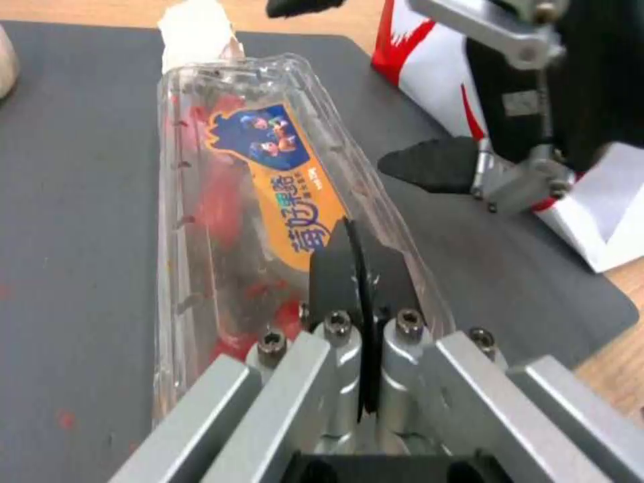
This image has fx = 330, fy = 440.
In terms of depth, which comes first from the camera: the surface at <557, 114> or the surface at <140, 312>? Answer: The surface at <557, 114>
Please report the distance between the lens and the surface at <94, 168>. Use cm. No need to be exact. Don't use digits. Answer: Twenty centimetres
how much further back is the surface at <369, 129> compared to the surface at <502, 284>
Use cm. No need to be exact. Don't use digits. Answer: Nine centimetres
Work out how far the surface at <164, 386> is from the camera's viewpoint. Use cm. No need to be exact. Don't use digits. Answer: Thirteen centimetres
